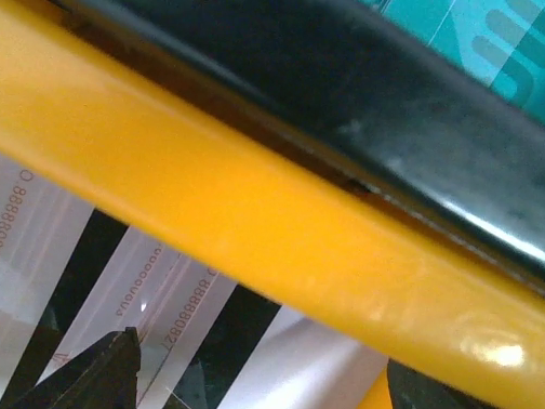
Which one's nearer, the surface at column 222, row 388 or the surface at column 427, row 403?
The surface at column 427, row 403 is in front.
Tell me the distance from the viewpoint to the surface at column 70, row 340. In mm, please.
I'd estimate 100 millimetres.
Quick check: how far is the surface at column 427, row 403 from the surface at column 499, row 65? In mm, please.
They're about 72 millimetres apart.
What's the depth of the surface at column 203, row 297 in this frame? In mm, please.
Approximately 101 millimetres.
